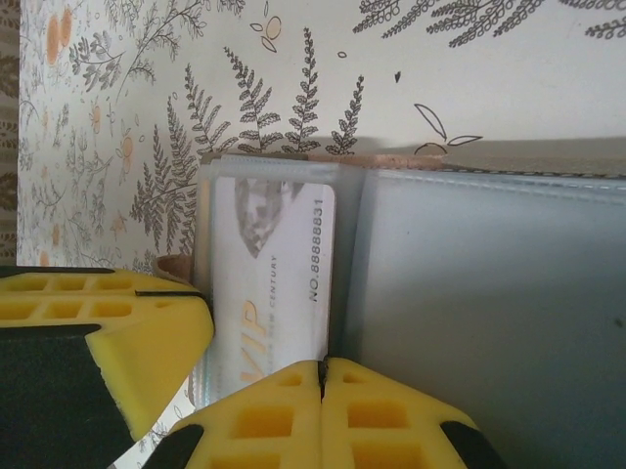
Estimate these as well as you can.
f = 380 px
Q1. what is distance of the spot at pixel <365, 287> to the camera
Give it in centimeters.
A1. 9.3 cm

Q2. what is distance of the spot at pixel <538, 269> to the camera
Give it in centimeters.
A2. 6.7 cm

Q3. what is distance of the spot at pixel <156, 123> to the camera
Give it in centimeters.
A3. 18.3 cm

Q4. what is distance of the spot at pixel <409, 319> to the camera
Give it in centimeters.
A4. 8.5 cm

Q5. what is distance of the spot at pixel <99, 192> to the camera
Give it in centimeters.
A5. 24.2 cm

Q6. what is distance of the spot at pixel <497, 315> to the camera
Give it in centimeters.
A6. 7.2 cm

